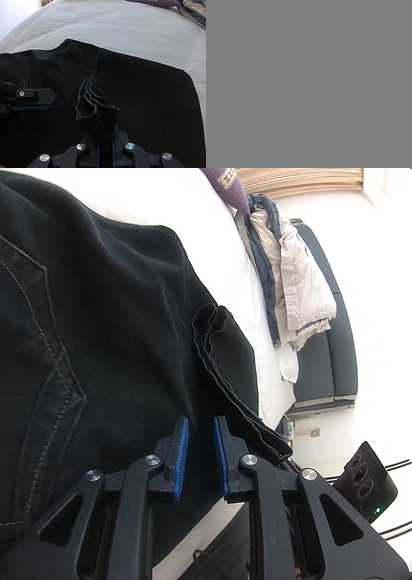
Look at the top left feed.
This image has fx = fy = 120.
depth of the spot at pixel (11, 31) -> Approximately 38.7 centimeters.
Quick one: the spot at pixel (193, 61) nearer the lens than the spot at pixel (27, 83)? (Y/N) -> N.
How far is the white bed at (104, 29) from where the picture was taken? -> Approximately 35.8 centimeters.
Which one is more distant from the lens: the spot at pixel (202, 72) or the spot at pixel (70, 106)? -> The spot at pixel (202, 72).
the depth at the spot at pixel (134, 134)? -> Approximately 15.2 centimeters.
